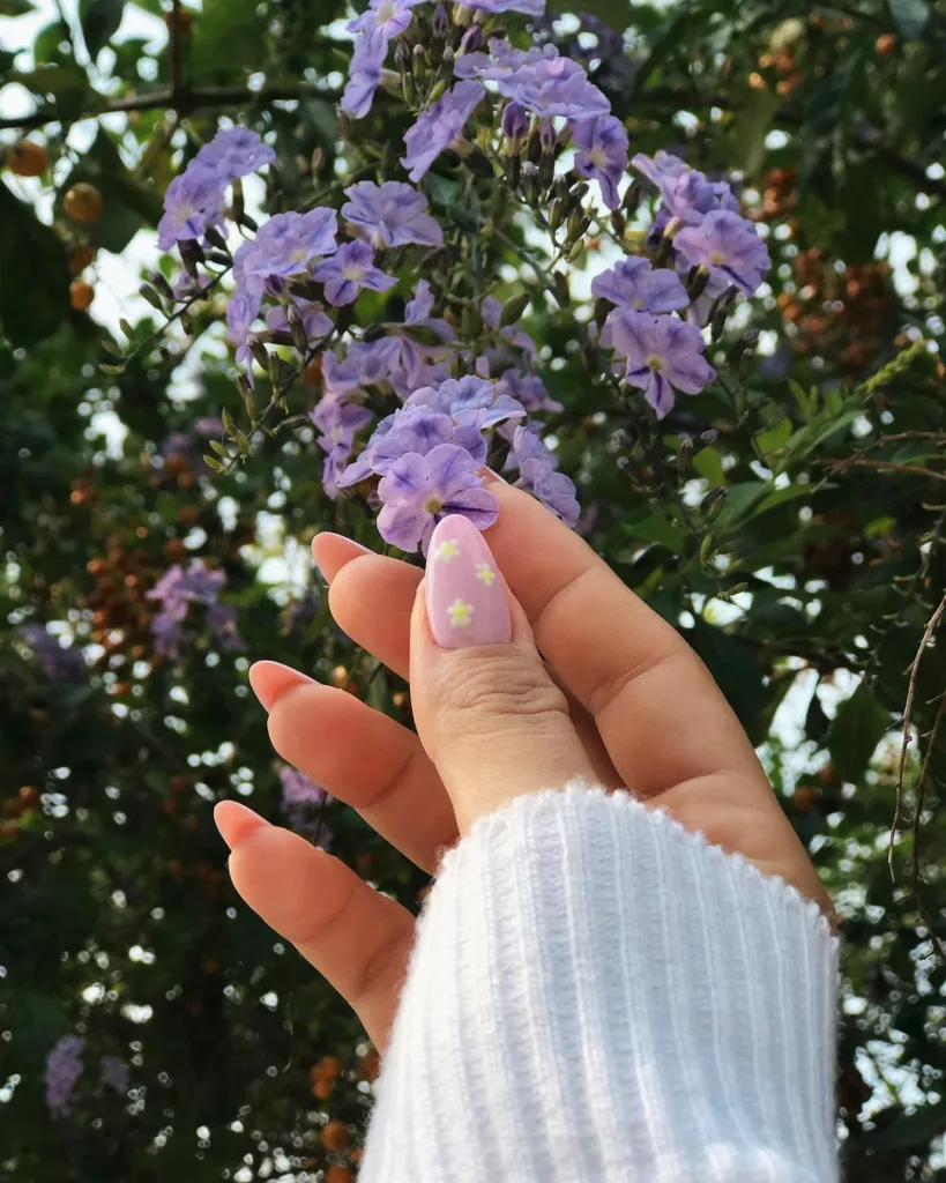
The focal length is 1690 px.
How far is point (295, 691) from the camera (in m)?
0.283
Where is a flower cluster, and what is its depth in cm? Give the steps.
Position in the image: (664, 294)
Endpoints: (650, 404), (705, 178)
Apparent span = sqrt((705 - 650)**2 + (404 - 178)**2) = 233 px
Actual span ~ 4.0 cm
Depth = focal length * actual span / apparent span = 1690 * 4.0 / 233 = 29.0 cm
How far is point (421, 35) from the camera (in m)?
0.289
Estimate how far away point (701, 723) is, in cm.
25.6
